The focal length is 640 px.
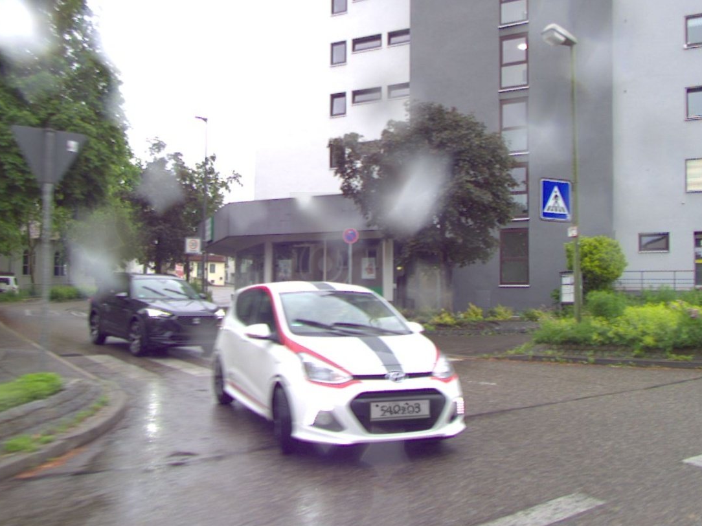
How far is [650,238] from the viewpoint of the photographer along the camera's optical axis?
109 feet

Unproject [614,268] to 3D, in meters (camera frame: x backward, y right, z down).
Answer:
(-24.30, 9.28, 0.21)

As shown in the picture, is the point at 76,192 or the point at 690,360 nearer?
the point at 690,360

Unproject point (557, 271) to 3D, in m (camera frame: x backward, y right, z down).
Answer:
(-27.85, 8.39, 0.36)

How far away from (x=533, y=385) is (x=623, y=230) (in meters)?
20.2

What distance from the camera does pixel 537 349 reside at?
12895mm

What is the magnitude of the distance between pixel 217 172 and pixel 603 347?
119 ft

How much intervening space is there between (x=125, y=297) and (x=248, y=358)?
7091mm

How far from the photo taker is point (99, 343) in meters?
14.4

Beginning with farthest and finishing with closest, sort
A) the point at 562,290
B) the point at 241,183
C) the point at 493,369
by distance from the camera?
the point at 241,183 → the point at 562,290 → the point at 493,369

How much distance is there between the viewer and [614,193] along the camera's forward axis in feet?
89.5

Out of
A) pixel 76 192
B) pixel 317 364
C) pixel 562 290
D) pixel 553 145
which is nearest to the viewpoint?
pixel 317 364

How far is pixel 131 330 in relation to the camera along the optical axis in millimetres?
12537

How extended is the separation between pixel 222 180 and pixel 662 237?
26.7 metres

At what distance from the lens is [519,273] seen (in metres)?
31.3

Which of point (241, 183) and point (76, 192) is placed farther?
point (241, 183)

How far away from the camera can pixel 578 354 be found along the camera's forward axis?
484 inches

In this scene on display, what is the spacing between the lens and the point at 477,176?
19372 millimetres

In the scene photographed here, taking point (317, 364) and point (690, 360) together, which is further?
point (690, 360)

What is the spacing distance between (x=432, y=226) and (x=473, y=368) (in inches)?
331

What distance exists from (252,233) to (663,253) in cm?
1632

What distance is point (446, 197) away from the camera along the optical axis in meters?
18.2

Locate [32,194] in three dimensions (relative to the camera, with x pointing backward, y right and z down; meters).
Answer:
(-22.58, -11.79, -2.47)
